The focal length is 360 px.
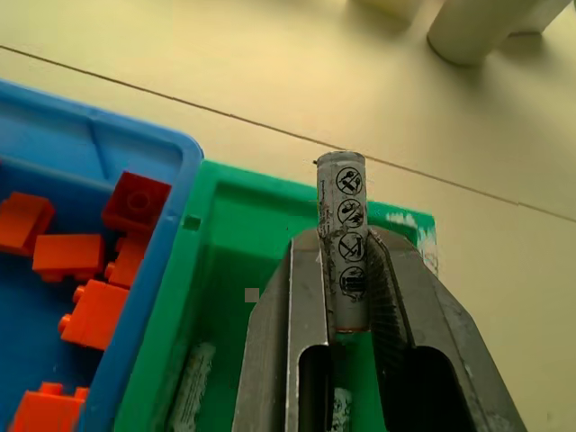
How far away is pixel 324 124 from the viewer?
11.70 inches

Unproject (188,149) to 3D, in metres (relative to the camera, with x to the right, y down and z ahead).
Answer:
(-0.046, -0.031, 0.169)

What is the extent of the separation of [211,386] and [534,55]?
1.693 ft

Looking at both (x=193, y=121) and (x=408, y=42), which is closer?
(x=193, y=121)

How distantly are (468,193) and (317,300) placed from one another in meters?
0.281

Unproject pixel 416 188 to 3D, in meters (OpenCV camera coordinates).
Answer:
(0.106, -0.022, 0.290)

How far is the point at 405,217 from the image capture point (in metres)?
0.177

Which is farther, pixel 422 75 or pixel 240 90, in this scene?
pixel 422 75

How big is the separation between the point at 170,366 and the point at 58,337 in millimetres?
78

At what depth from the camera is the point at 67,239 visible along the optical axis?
18.1 cm

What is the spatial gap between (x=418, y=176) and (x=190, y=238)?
21.7 cm

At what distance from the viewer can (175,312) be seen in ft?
0.427

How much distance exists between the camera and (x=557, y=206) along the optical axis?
32.4 cm

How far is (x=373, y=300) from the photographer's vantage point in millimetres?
82

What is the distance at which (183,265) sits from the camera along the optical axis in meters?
0.138

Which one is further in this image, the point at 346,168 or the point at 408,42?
the point at 408,42

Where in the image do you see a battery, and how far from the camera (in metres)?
(343, 193), 0.094 metres

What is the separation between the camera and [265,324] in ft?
0.211
